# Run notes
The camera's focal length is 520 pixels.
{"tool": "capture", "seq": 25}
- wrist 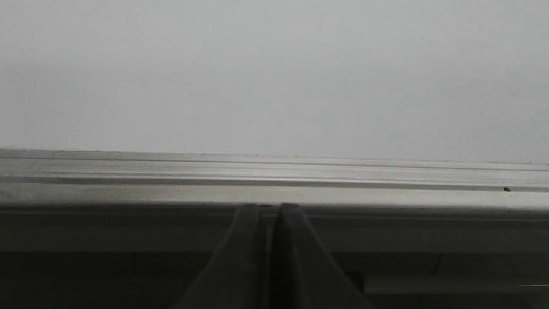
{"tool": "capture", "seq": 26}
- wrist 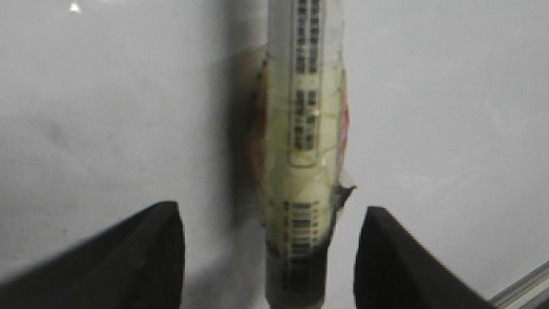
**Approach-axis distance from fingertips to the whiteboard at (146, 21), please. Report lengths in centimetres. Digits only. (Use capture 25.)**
9.1

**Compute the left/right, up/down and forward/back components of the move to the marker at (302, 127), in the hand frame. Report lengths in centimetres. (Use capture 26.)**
right by 0.6, up by 3.3, back by 1.1

